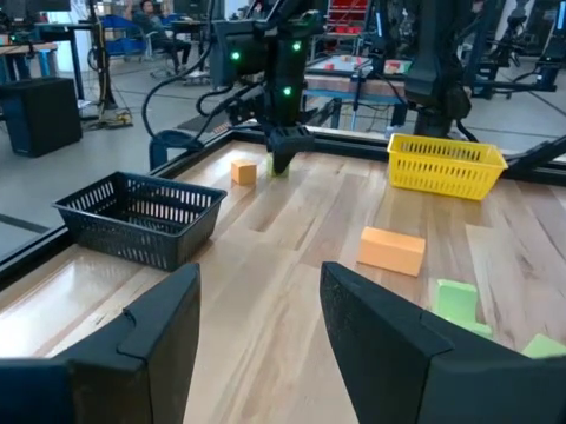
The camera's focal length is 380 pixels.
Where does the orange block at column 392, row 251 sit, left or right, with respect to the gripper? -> Right
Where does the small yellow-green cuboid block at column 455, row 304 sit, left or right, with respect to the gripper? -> Right
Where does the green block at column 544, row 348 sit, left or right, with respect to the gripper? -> Right
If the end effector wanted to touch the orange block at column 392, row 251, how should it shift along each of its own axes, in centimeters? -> 15.0 centimetres right / 10.9 centimetres down / 25.0 centimetres forward
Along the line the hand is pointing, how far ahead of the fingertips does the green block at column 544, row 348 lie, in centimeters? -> 13.4 centimetres
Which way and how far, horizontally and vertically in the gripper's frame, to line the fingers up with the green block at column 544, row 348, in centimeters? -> 22.1 centimetres right / 13.3 centimetres down
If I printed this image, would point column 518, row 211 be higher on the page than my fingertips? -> Yes
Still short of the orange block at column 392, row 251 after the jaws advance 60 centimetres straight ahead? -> No
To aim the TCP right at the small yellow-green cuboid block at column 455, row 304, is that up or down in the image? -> Down
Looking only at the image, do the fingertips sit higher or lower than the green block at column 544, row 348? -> Higher
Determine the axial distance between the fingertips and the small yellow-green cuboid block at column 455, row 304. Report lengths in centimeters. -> 17.5 centimetres
